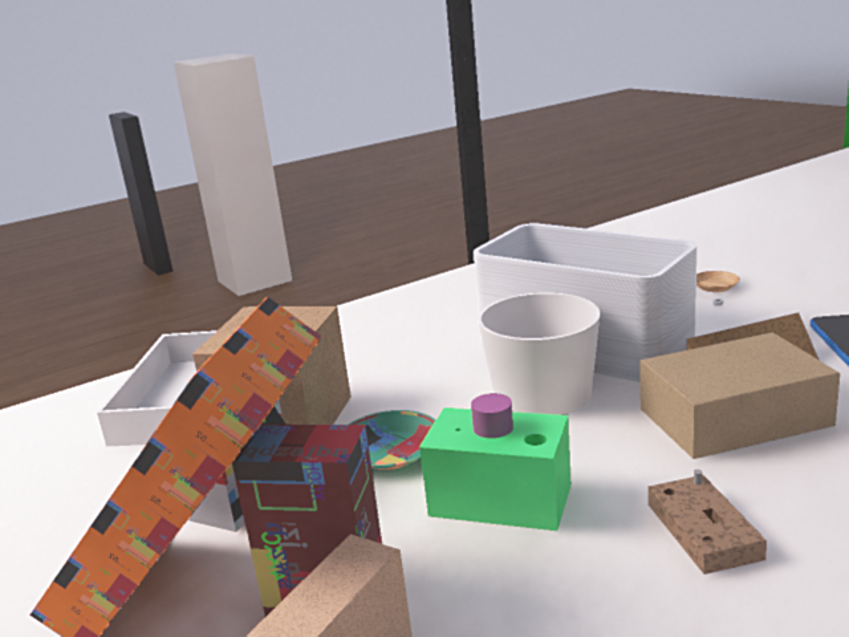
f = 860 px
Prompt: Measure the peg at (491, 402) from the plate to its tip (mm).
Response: 21

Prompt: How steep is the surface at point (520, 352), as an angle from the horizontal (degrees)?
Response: 84

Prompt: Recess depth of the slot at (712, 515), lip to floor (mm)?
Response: 8

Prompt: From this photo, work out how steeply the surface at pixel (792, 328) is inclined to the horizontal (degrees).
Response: 50

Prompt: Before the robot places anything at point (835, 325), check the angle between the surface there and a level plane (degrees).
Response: 0

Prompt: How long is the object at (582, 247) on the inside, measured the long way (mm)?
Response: 190

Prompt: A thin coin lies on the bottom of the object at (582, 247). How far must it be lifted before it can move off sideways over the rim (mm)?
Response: 99

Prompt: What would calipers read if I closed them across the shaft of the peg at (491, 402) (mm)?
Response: 30

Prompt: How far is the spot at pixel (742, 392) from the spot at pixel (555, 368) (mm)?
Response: 150

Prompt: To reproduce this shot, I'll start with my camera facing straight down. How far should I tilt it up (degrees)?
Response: 68

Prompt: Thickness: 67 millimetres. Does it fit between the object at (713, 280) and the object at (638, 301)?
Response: yes

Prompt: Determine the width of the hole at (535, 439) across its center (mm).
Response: 16

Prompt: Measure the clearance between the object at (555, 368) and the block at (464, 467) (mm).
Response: 89

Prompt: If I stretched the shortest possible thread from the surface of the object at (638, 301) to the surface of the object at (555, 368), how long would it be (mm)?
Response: 5

